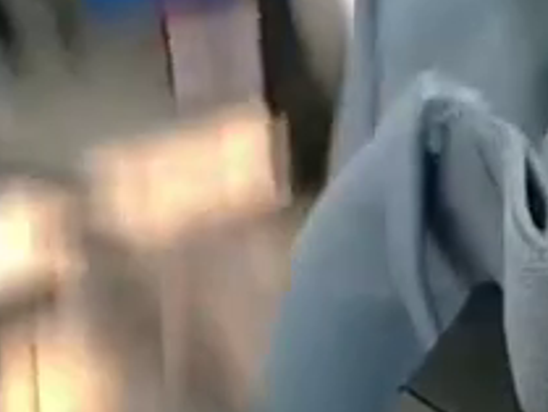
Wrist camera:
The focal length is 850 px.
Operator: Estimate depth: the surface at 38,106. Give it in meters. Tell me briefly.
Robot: It's roughly 2.64 m from the lens.
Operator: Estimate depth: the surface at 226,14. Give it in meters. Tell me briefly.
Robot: It's roughly 2.47 m from the lens.
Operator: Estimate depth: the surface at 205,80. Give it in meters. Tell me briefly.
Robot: It's roughly 2.43 m from the lens.
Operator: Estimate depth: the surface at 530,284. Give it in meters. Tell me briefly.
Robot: It's roughly 0.08 m from the lens.
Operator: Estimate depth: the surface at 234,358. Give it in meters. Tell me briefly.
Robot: It's roughly 0.65 m from the lens.
